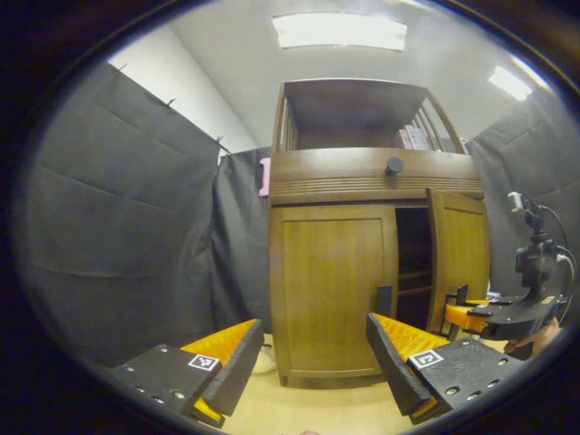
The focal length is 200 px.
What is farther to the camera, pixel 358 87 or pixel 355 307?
pixel 358 87

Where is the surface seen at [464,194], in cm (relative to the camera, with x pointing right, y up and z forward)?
(36.5, 5.9, 28.0)

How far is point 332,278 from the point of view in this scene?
34.7 centimetres

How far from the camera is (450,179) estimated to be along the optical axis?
294mm

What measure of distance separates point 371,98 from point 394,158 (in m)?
0.444

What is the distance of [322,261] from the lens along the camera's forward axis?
0.360 metres

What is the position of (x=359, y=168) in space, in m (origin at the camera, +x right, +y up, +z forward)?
(0.145, 0.118, 0.376)

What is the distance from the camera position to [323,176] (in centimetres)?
39.7

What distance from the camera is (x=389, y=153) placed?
357 mm

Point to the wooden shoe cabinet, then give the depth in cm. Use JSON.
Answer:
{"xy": [374, 175], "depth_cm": 36.2}

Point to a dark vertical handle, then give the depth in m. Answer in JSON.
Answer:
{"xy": [383, 300], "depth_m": 0.290}

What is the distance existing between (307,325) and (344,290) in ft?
0.374

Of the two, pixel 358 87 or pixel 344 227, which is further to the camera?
pixel 358 87

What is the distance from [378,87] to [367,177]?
0.479 m

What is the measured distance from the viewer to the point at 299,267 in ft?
1.210

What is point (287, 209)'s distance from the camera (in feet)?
1.306

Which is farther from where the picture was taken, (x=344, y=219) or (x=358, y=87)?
(x=358, y=87)

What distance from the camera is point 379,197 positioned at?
1.147 feet

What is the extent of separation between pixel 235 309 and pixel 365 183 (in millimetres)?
1040

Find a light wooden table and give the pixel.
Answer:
(307, 405)
